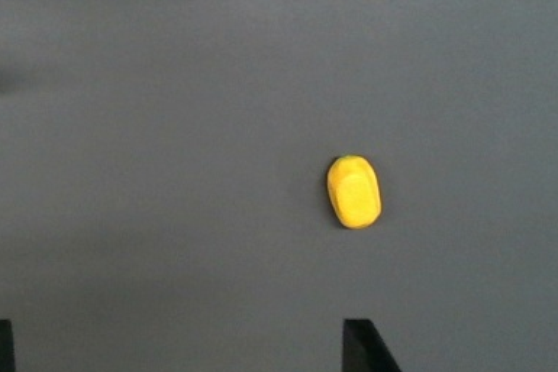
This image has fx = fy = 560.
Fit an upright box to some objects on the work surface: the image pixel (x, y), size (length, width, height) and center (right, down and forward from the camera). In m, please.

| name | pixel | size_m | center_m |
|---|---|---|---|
| yellow oval object | [352, 183] | [0.074, 0.050, 0.042] | [0.077, 0.003, 0.619] |

